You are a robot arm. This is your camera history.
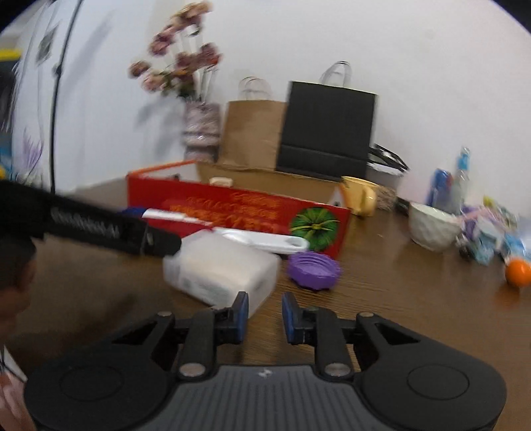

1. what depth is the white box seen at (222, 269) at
About 0.188 m from the camera.
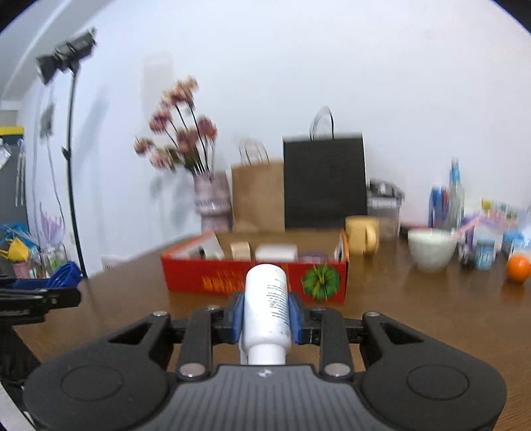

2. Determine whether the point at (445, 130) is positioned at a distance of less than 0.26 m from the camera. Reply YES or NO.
NO
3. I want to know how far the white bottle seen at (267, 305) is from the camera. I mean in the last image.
Depth: 0.122 m.
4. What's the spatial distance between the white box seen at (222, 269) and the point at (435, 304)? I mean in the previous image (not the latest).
approx 0.246 m
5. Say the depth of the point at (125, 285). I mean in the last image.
Close to 0.481 m.
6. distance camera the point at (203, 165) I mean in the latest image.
Estimated at 0.903 m.
